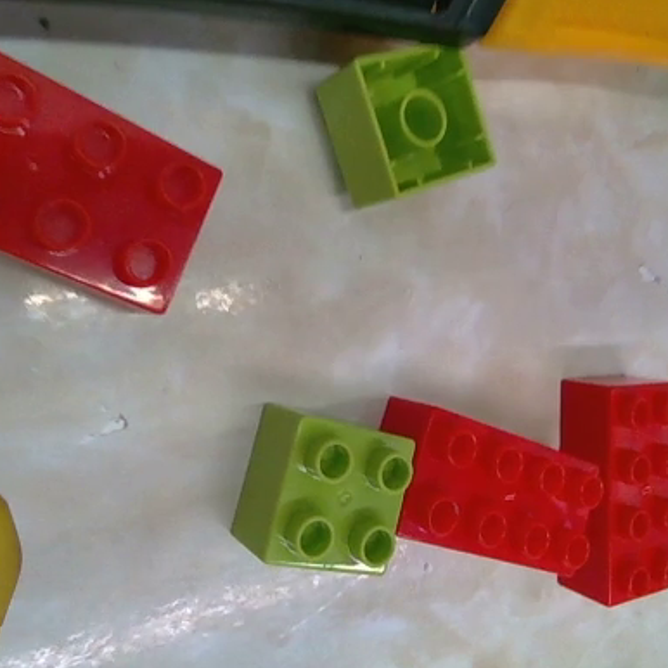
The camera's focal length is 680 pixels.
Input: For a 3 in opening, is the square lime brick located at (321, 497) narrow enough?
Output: Yes.
